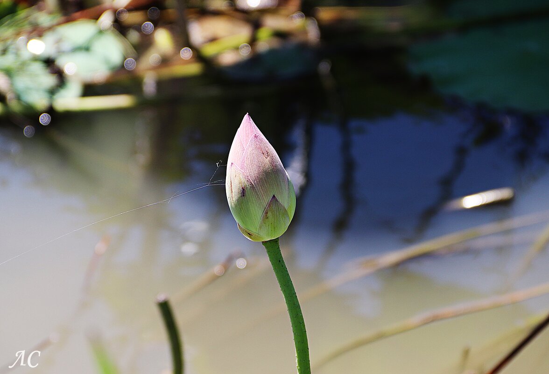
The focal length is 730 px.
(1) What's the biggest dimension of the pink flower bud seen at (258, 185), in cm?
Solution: It's 8.9 centimeters long.
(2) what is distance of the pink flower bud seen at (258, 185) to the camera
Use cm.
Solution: About 52.0 centimeters.
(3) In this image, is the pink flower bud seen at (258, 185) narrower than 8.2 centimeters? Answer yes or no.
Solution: yes
